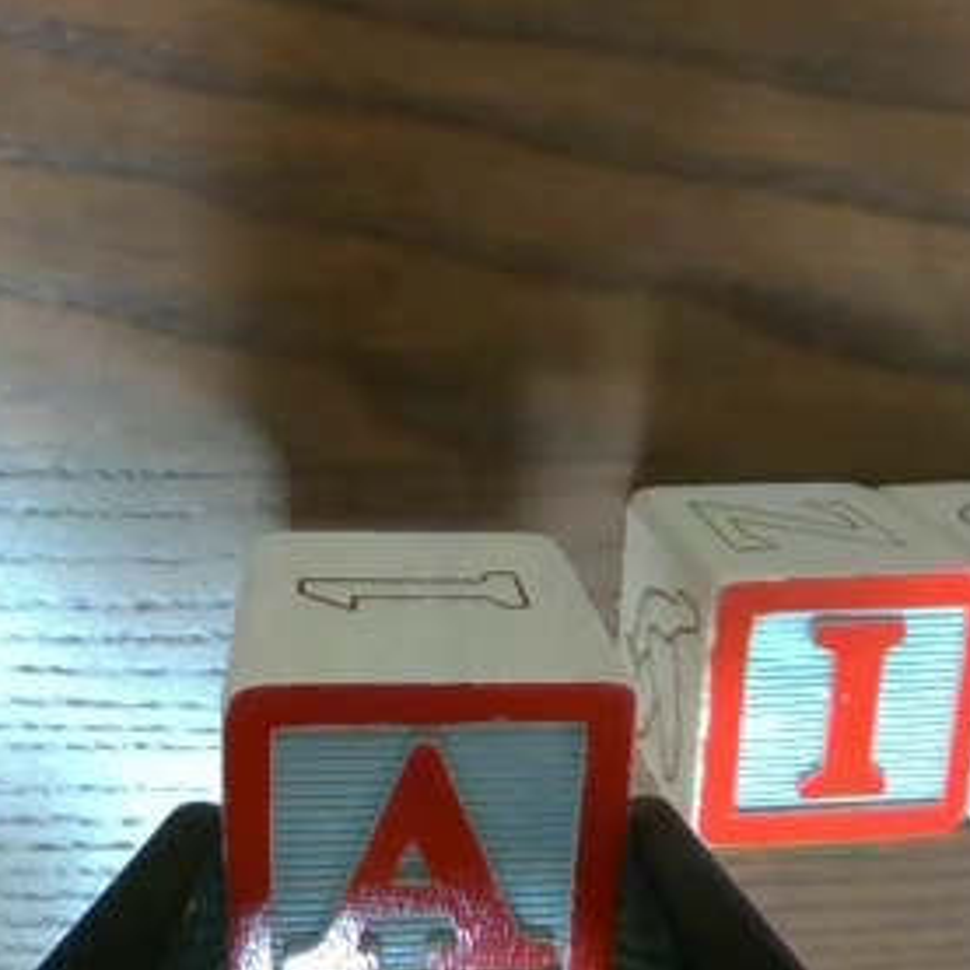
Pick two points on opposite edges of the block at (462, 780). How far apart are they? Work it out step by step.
Actual size ~ 2.9 cm
Endpoints: (225, 780), (625, 780)
Apparent size = 625 - 225 = 400 px
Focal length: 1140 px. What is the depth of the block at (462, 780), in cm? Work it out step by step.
Depth = focal length * actual size / apparent size = 1140 * 2.9 / 400 = 8.3 cm
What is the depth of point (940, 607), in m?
0.111
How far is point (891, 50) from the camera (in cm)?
12.6
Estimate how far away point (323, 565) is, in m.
0.104
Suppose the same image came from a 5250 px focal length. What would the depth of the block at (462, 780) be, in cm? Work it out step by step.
Depth = focal length * actual size / apparent size = 5250 * 2.9 / 400 = 38.1 cm
